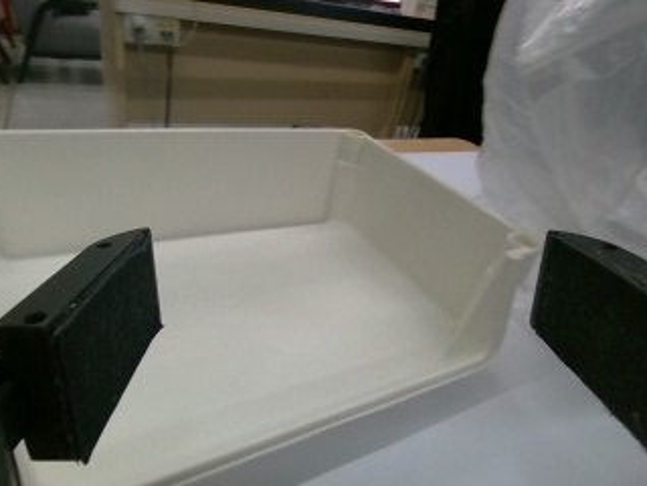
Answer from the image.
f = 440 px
Prompt: distance from camera to the tray at <176, 183>?
Response: about 311 mm

Prompt: Of point <112, 377> and point <441, 130>, which one is farther from the camera?
Response: point <441, 130>

Prompt: From the camera's point of view, how much farther is point <166, 246> than point <21, 292>?
Response: about 74 mm

Prompt: I want to know how far point <282, 77> is from the camera.
Response: about 1692 mm

Prompt: Depth of point <193, 296> from the viewer?
Response: about 282 mm

Prompt: Determine the distance from point <441, 130> to the tray at <176, 183>.
Response: about 1458 mm

Prompt: what depth is point <597, 428> at
Response: about 253 mm

